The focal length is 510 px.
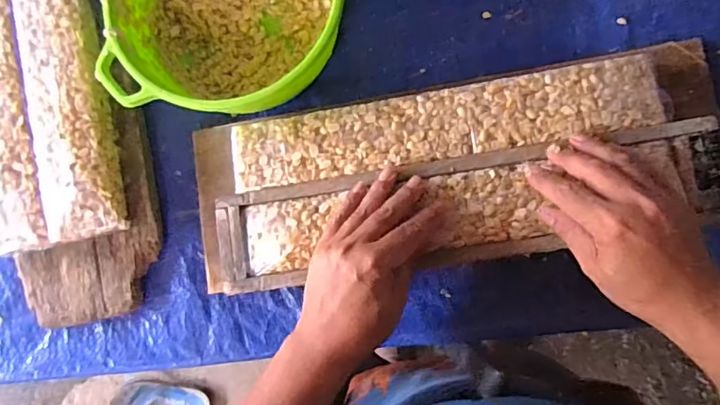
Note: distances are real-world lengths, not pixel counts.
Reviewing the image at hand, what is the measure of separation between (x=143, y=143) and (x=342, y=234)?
0.785ft

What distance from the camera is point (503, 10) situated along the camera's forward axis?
19.45 inches

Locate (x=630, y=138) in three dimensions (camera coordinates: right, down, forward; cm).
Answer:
(22.4, -5.3, 42.5)

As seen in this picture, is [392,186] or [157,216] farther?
[157,216]

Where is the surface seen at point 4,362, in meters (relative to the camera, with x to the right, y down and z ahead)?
(-0.360, 0.161, 0.517)

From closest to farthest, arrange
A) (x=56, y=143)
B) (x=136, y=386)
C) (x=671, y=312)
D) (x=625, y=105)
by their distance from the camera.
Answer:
1. (x=671, y=312)
2. (x=625, y=105)
3. (x=56, y=143)
4. (x=136, y=386)

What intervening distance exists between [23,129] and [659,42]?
0.600 m

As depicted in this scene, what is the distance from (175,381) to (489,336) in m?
1.183

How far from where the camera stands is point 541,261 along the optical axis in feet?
1.529

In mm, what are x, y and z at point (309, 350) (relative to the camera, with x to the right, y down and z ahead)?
(-38, 109, 382)

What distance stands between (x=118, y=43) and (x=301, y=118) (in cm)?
16.8

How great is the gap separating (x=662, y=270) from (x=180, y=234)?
0.414 meters

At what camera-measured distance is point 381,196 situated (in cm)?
42.5

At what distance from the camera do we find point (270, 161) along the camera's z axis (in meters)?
0.459

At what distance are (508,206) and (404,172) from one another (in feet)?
0.299

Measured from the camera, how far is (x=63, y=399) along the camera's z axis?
1405mm

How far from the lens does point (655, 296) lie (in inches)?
13.88

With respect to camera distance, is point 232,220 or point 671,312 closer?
point 671,312

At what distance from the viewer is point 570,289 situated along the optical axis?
0.459 m

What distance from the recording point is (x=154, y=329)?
19.77 inches

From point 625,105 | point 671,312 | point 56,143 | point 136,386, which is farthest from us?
point 136,386

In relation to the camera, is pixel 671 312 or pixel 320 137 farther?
pixel 320 137

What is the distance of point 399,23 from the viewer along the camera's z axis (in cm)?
50.8
